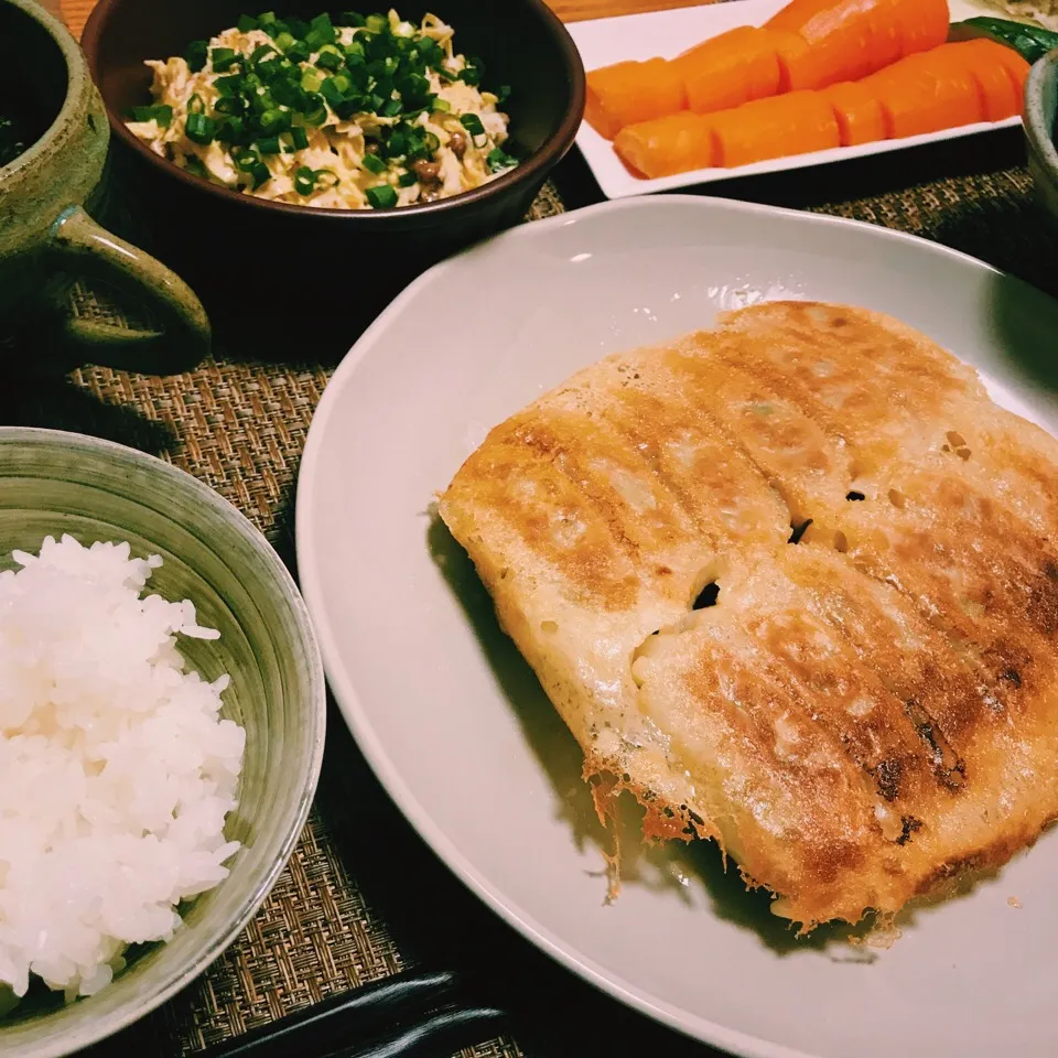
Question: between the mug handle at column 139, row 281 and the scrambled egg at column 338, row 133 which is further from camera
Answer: Of the mug handle at column 139, row 281 and the scrambled egg at column 338, row 133, the one with the larger depth is the scrambled egg.

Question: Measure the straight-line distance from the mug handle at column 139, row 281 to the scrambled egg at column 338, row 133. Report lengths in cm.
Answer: The segment joining the mug handle at column 139, row 281 and the scrambled egg at column 338, row 133 has a length of 12.8 centimetres.

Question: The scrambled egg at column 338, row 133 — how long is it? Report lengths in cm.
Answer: The object referred to as the scrambled egg at column 338, row 133 is roughly 12.2 centimetres long.

